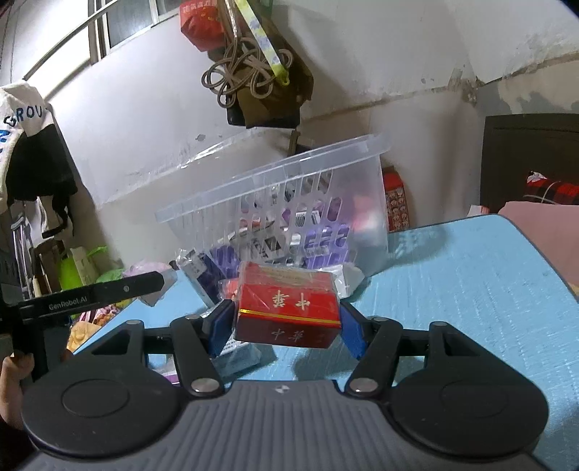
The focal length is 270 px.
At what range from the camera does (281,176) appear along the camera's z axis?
22.3cm

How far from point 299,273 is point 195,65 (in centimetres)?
107.3

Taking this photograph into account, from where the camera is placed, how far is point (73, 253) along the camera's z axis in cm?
92.8

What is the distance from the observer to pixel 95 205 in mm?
1032

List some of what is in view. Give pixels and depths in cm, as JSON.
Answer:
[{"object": "red box", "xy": [288, 308], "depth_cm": 11.9}, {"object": "table", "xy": [470, 290], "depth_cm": 18.1}]

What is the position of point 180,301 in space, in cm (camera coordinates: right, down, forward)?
(-15.6, 8.7, 36.6)

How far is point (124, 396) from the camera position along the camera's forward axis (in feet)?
0.14

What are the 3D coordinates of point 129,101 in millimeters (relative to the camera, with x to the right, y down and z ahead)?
(-669, -599, 893)

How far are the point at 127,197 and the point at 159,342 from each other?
1.17 metres

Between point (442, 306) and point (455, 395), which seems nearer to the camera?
point (455, 395)

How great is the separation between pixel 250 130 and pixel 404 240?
2.645 ft

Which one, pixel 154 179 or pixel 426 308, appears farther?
pixel 154 179

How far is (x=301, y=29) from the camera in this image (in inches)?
31.64

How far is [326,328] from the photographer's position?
0.12m

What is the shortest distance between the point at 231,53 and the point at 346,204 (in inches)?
28.45

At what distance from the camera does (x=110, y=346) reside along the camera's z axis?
69 mm

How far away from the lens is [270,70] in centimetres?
63.6
